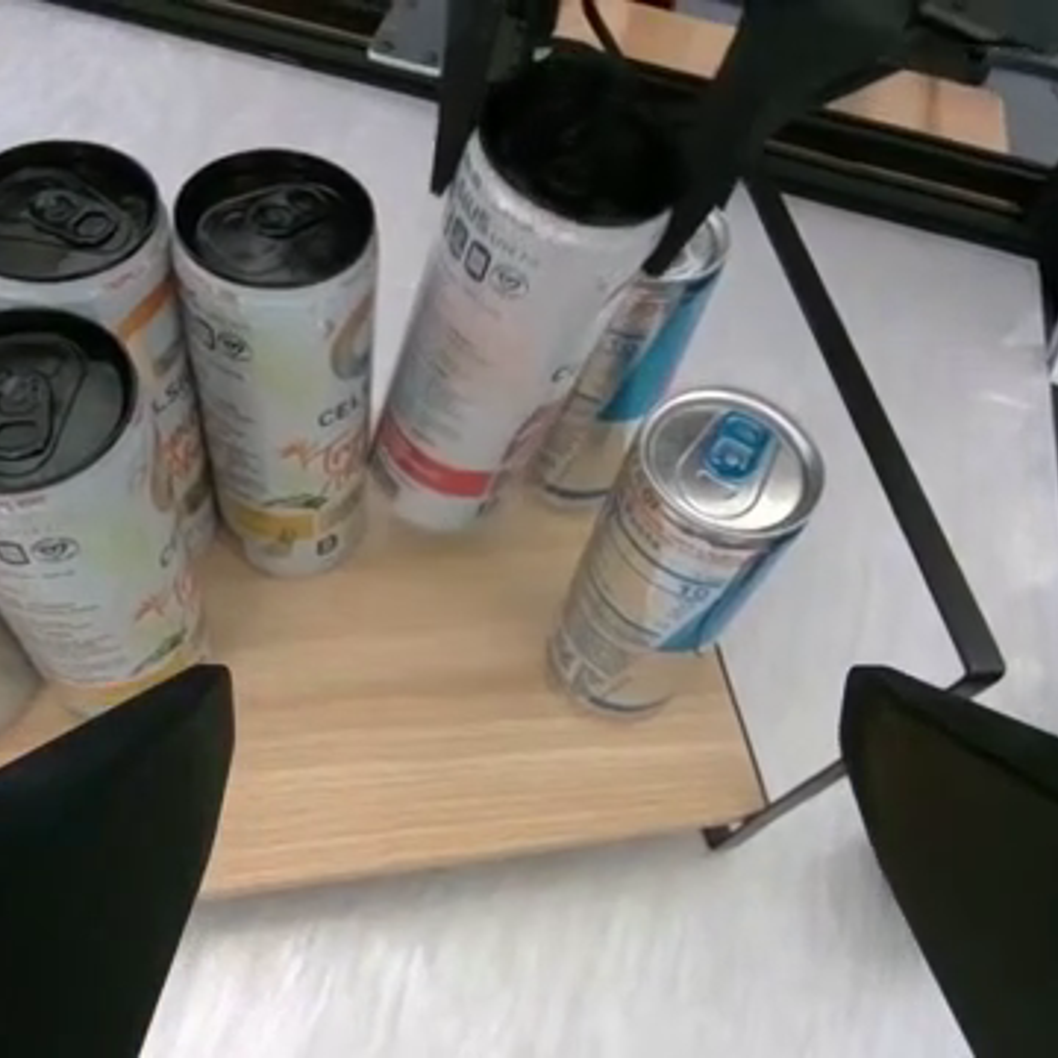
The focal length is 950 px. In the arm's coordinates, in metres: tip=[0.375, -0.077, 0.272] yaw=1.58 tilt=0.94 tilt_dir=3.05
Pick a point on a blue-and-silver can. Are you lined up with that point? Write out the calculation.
Blue-and-silver can: at (677, 559)
Where the gripper would land if it went straight down: (373, 1015)
Gap right in the image: about 0.072 m
Gap up in the image: about 0.100 m
Image right, in the arm's axes = (cos(yaw), sin(yaw)) = (cos(1.58), sin(1.58)) = (-0.009, 1.000)
Image up, in the arm's axes = (-sin(yaw), cos(yaw)) = (-1.000, -0.009)
Move = gap right * image right + gap up * image up = 0.072 * (-0.009, 1.000) + 0.100 * (-1.000, -0.009) = (-0.101, 0.071) m
New position = tip + move = (0.375, -0.077) + (-0.101, 0.071) = (0.274, -0.006) m
Length of the move = sqrt((-0.101)^2 + 0.071^2) = 0.123 m
Lined up (within 0.02 m)? 0.123 >= 0.02, so no
